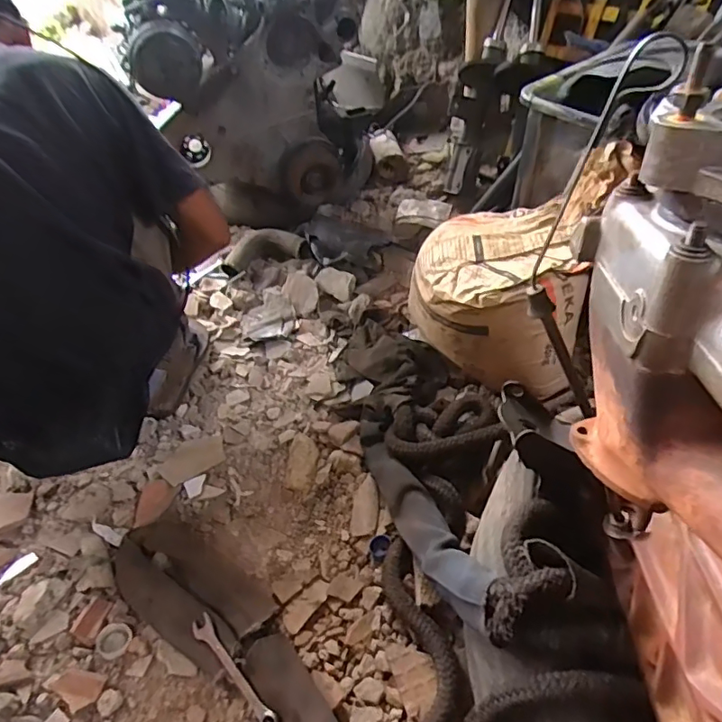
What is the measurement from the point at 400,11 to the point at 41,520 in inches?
65.29

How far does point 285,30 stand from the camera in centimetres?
108.0

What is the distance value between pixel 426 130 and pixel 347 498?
4.716 feet

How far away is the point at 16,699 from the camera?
644 millimetres

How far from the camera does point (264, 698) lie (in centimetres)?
62.0

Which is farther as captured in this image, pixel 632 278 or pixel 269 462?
pixel 269 462

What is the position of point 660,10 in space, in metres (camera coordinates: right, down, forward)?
(0.592, -0.694, 1.042)

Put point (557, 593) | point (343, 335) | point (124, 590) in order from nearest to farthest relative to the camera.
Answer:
1. point (557, 593)
2. point (124, 590)
3. point (343, 335)

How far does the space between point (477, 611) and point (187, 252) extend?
0.76 m

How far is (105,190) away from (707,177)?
0.74 meters

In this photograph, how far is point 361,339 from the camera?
3.490ft

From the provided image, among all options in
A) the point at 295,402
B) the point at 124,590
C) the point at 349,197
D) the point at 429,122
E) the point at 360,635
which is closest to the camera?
the point at 360,635

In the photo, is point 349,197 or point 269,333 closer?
point 269,333

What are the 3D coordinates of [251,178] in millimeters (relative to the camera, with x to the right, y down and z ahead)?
(-273, -456, 1326)

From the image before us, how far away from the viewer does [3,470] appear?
0.93 m

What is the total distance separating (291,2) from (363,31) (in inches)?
33.66

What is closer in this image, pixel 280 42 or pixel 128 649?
pixel 128 649

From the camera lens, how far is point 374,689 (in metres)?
0.63

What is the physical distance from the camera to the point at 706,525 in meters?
0.27

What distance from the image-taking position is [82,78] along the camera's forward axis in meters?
0.75

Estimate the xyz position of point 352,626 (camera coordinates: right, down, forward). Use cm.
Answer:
(-1.0, 33.9, 68.3)

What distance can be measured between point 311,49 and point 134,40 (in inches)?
14.02

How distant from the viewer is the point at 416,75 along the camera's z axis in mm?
1701
